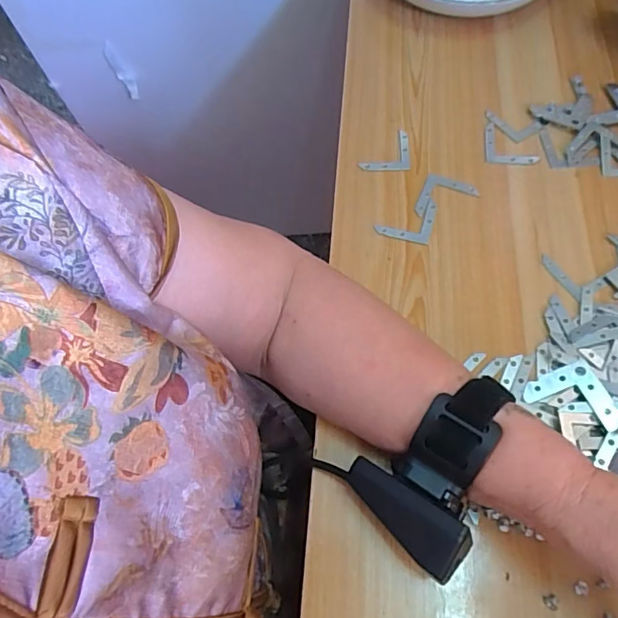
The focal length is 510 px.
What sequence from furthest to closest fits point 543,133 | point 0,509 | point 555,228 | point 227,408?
point 543,133 > point 555,228 > point 227,408 > point 0,509

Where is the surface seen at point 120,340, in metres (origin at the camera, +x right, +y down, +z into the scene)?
(-0.068, 0.011, 0.183)

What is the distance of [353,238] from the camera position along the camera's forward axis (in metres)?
0.399

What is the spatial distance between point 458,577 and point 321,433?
11.1cm

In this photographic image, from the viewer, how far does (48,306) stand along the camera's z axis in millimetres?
165

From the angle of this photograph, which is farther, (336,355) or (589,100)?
(589,100)

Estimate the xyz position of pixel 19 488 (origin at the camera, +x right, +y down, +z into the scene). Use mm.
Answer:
(-87, 54, 153)

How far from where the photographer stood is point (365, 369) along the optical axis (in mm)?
279

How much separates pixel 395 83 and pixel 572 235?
0.215 meters

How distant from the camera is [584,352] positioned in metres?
0.338

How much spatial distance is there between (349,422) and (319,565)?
3.39 inches

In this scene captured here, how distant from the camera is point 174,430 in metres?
0.197

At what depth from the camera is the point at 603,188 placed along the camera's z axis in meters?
0.406

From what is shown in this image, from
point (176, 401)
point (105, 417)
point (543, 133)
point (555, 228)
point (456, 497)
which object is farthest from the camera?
point (543, 133)

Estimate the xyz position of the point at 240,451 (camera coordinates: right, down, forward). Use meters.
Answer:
(-0.030, 0.062, 0.220)

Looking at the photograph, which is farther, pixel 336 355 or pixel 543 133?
pixel 543 133

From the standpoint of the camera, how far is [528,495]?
0.237 metres

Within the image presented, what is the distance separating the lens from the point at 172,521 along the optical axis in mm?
195

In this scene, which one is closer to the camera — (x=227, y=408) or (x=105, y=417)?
(x=105, y=417)

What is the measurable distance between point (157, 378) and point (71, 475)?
4.4cm

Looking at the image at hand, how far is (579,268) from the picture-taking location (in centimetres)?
37.4

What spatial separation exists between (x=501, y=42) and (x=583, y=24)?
81 millimetres

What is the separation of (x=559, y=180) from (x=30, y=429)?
16.14 inches
